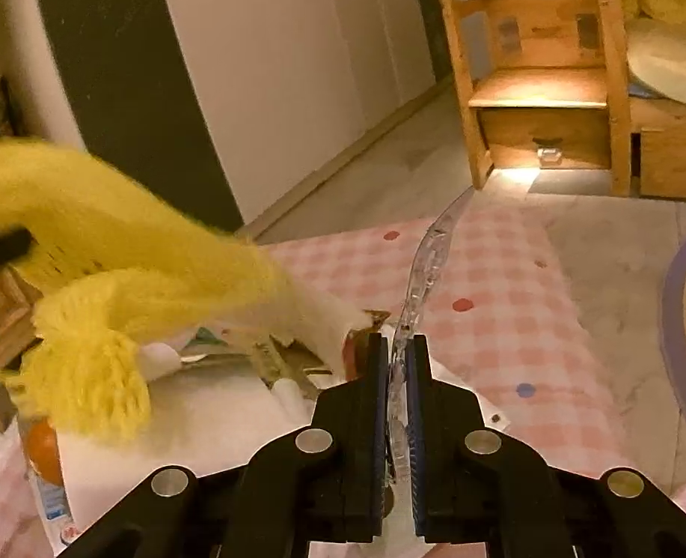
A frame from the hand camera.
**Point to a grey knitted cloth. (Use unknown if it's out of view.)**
unknown

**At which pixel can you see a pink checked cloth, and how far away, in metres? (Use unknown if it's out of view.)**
(502, 268), 0.35 m

